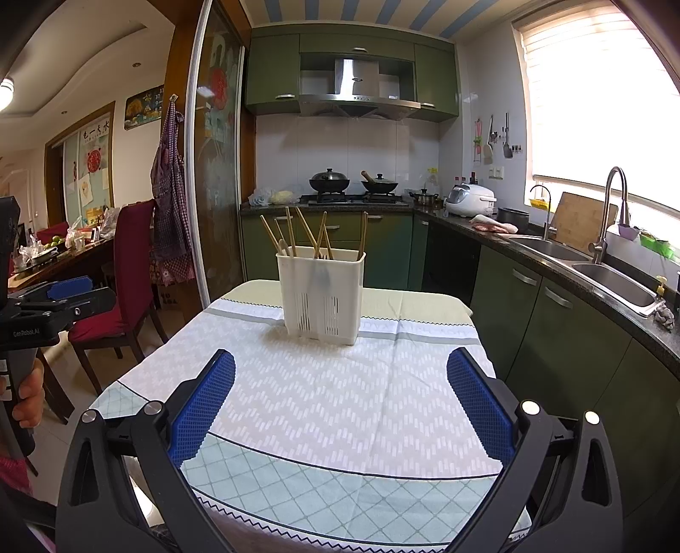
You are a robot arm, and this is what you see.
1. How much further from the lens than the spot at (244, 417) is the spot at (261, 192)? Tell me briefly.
1.653 m farther.
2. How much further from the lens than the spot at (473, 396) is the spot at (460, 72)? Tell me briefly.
1.435 m farther.
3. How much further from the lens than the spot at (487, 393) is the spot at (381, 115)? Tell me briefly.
1.886 m farther.
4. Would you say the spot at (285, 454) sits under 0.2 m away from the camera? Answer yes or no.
No.
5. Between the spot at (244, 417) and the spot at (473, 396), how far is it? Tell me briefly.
roughly 0.313 m
